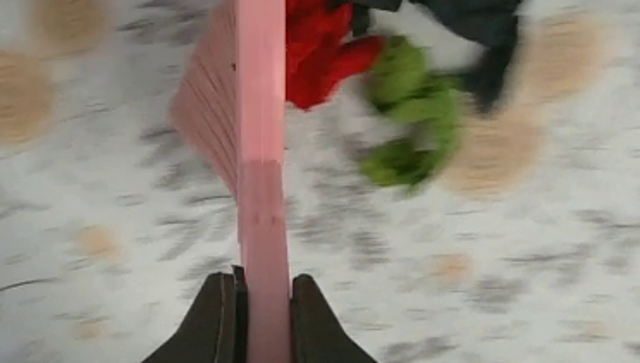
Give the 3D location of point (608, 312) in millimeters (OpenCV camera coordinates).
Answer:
(117, 54, 308)

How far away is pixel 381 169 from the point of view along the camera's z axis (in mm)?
279

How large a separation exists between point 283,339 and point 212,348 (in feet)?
0.048

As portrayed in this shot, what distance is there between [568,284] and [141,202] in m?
0.174

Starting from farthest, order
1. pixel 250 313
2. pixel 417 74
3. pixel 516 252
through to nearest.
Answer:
1. pixel 516 252
2. pixel 417 74
3. pixel 250 313

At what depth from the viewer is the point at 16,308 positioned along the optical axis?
0.304 m

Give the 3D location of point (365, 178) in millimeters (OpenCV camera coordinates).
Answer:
(17, -1, 284)

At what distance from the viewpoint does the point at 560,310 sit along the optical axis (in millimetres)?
307

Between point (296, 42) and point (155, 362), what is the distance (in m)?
0.175

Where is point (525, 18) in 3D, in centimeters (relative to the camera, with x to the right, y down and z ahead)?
(7.2, -5.7, 26.4)

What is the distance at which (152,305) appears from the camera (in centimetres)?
30.4

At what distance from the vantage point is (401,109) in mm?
255

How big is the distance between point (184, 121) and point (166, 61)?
23 millimetres

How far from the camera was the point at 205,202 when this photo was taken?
0.945 ft

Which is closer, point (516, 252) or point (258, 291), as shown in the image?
point (258, 291)

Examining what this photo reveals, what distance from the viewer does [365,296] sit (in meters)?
0.304

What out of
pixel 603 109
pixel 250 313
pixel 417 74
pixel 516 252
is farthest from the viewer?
pixel 516 252

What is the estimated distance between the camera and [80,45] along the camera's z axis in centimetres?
26.5

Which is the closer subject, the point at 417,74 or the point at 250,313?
the point at 250,313

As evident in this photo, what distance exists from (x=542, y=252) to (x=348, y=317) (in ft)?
0.269

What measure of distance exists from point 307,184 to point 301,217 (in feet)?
0.045

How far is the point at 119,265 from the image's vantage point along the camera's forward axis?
29.7 cm

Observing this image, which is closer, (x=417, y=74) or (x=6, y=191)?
(x=417, y=74)
